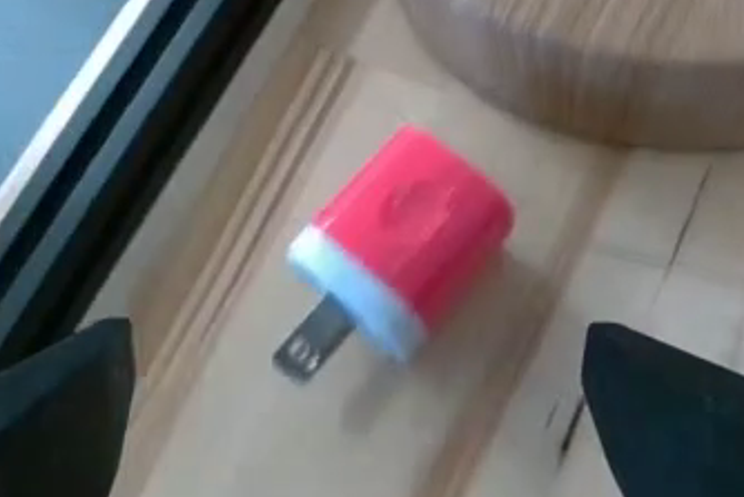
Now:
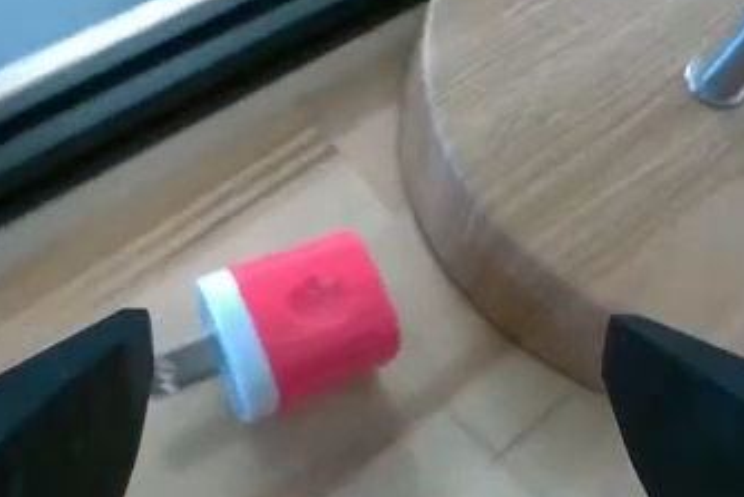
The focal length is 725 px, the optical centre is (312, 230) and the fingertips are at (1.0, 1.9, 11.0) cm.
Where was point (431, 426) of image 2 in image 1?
[586, 271]
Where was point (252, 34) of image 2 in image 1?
out of view
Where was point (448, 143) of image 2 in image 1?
out of view
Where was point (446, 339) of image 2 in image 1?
[557, 180]
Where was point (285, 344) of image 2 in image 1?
[401, 268]
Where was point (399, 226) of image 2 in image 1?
[451, 96]
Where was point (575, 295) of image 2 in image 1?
[663, 66]
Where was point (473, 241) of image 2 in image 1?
[531, 69]
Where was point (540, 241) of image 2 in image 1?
[598, 32]
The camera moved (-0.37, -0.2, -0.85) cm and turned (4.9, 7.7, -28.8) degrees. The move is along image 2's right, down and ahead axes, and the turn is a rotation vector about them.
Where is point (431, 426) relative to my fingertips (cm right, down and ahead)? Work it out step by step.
Match in image 1: (586, 271)
Lens distortion: small
With the camera's turn undone = (586, 271) rotated by (-4.9, -7.7, 28.8) degrees = (420, 430)
Disparity in x = 420 - 431 = -11 px
Pixels from centre = 420 - 312 = 108 px
Depth = (focal length × move right - pixels from centre × move ahead) / disparity = (725 × (-0.37) - 108 × (-0.85)) / (-11) = (-268.25 - (-91.8)) / (-11) = -176.45 / (-11) = 16.0 cm
Right of the camera = (x - centre x) × depth / focal length = (431 - 312) × 16.0 / 725 = 2.6 cm
Down from the camera = (y - centre y) × depth / focal length = (426 - 230) × 16.0 / 725 = 4.3 cm
Offset = (right, down, depth) - fingertips = (2.6, 4.3, 16.0) - (1.0, 1.9, 11.0) = (1.6, 2.4, 5.0) cm
Would the fingertips close on that exact spot? no
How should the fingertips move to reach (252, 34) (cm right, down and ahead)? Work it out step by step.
Match in image 1: out of view, so can't triangulate
Estimated depth ≈ 18.4 cm
Right of the camera = (x - centre x) × depth / focal length = (252 - 312) × 18.4 / 725 = -1.5 cm
Down from the camera = (y - centre y) × depth / focal length = (34 - 230) × 18.4 / 725 = -5.0 cm
Offset = (right, down, depth) - fingertips = (-1.5, -5.0, 18.4) - (1.0, 1.9, 11.0) = (-2.5, -6.9, 7.4) cm
Would the fingertips close on that exact spot? no
